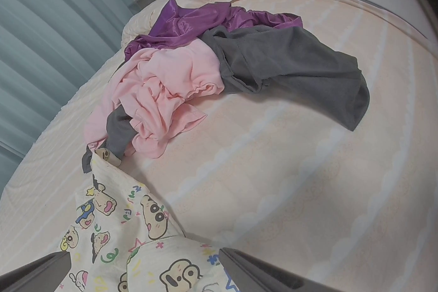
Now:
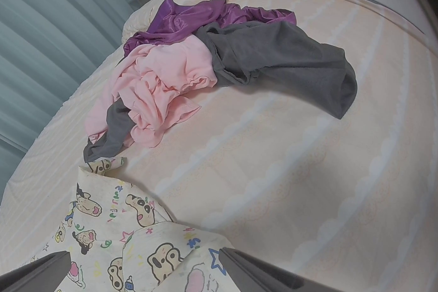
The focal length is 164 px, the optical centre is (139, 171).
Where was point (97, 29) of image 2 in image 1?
[96, 33]
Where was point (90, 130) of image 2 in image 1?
[89, 138]
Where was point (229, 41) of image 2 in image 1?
[239, 47]
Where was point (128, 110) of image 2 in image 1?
[130, 118]
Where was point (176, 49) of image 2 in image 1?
[181, 54]
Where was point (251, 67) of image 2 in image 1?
[264, 75]
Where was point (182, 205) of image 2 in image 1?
[189, 223]
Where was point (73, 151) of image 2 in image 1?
[71, 158]
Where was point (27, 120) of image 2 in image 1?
[25, 126]
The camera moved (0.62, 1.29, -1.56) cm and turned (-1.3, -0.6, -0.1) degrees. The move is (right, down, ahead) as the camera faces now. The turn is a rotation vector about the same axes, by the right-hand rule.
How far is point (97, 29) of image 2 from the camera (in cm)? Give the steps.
Match in image 1: (96, 33)
Lens distortion: too large to triangulate
Depth by eye ~ 98.1 cm
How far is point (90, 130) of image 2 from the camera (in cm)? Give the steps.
Match in image 1: (89, 138)
Lens distortion: small
Corrected for the turn = (89, 138) rotated by (1.3, 0.6, 0.1) degrees = (91, 134)
Disparity in y = 134 - 130 = 4 px, too small to triangulate
Depth by eye ~ 35.3 cm
